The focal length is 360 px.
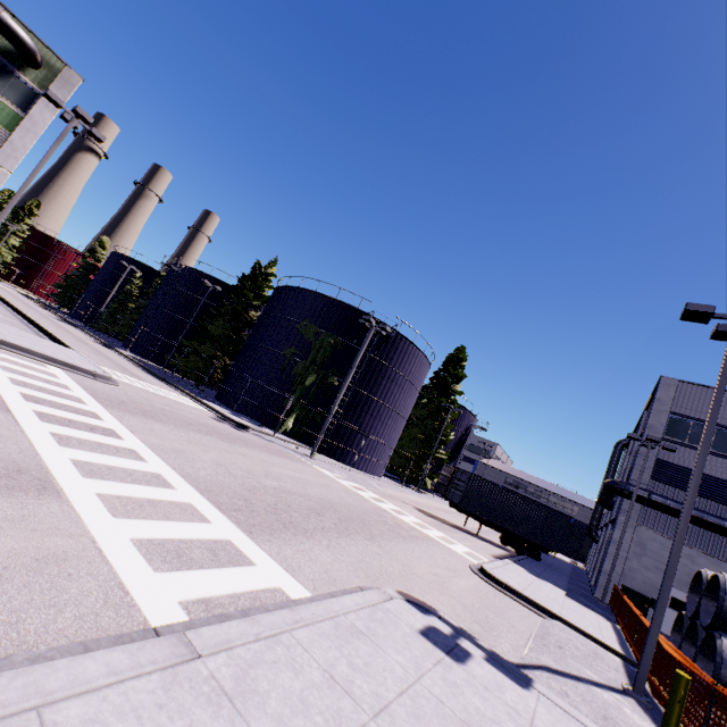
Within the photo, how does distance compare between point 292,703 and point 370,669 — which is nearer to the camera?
point 292,703

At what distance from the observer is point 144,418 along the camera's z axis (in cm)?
1286

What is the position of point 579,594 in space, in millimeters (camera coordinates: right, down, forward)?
(12111, 12937, 20344)

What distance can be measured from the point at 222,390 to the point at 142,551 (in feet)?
98.5

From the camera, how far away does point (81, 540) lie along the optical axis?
4590mm

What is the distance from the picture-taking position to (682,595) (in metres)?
20.7

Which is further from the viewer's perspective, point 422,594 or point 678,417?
point 678,417

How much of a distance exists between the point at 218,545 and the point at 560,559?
145 feet

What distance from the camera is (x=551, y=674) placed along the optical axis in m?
7.20

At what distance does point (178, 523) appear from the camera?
20.6 feet

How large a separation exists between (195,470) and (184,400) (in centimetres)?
1502

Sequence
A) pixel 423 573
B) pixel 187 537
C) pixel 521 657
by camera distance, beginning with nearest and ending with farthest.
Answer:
pixel 187 537 → pixel 521 657 → pixel 423 573

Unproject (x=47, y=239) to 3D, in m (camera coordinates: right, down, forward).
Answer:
(-65.00, -25.56, 74.69)

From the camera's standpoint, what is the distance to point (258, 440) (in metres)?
21.2

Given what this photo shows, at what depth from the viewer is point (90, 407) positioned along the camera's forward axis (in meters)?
10.9

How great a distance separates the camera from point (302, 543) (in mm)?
8141

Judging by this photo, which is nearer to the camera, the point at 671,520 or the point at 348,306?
the point at 671,520

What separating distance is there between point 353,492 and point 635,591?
1706 centimetres

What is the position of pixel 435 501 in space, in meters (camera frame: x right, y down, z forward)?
(7.84, 15.01, 39.53)

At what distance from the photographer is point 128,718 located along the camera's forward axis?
8.18ft

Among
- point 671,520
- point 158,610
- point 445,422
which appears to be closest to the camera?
point 158,610

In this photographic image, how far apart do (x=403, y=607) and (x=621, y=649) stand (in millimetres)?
9990

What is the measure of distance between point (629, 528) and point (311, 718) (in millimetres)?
26777
